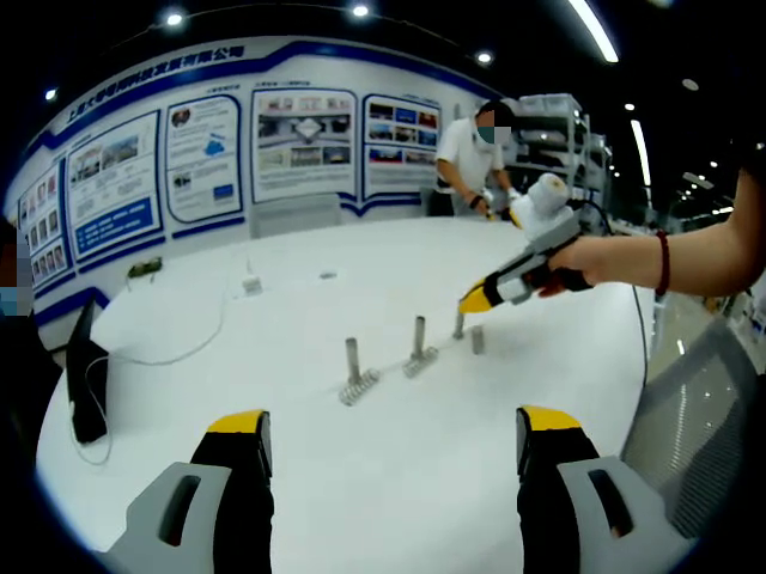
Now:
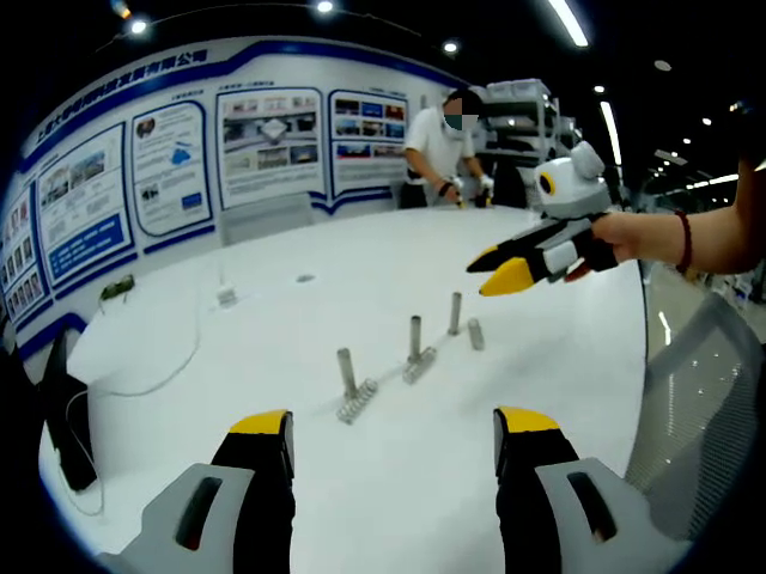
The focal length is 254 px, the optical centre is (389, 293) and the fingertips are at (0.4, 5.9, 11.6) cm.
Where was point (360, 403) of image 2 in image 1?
[362, 389]
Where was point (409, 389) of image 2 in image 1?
[409, 382]
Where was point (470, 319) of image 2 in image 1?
[474, 327]
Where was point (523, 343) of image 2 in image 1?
[523, 351]
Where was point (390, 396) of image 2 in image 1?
[391, 386]
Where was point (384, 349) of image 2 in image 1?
[390, 342]
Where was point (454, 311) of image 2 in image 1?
[459, 317]
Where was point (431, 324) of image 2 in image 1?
[435, 326]
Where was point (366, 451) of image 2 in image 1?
[361, 431]
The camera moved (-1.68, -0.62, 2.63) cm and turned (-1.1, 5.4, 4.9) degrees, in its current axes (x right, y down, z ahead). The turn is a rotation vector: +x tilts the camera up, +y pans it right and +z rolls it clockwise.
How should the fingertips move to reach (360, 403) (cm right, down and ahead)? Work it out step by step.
Same point in image 1: (362, 389)
Lens distortion: too large to triangulate
Depth by eye ≈ 23.2 cm
Right of the camera ≈ -2.8 cm
Down from the camera ≈ 10.8 cm
Offset = (right, down, depth) − fingertips = (-2.8, 10.8, 23.2) − (0.4, 5.9, 11.6) = (-3.2, 4.9, 11.6) cm
Is that point where the fingertips would close? no
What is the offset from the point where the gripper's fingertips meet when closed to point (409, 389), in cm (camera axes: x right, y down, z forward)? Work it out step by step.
Same point in image 1: (409, 382)
Lens distortion: small
Without the rotation = (409, 382) rotated by (1.1, -5.4, -4.9) degrees = (392, 375)
Disparity in x = 392 − 409 = -17 px
Pixels from centre = 392 − 389 = 3 px
Depth = (focal length × move right − pixels from centre × move ahead) / disparity = (254 × (-1.68) − 3 × 2.63) / (-17) = (-426.72 − 7.89) / (-17) = -434.61 / (-17) = 25.6 cm
Right of the camera ≈ 2.2 cm
Down from the camera ≈ 10.2 cm
Offset = (right, down, depth) − fingertips = (2.2, 10.2, 25.6) − (0.4, 5.9, 11.6) = (1.8, 4.3, 14.0) cm
Is that point where the fingertips would close? no
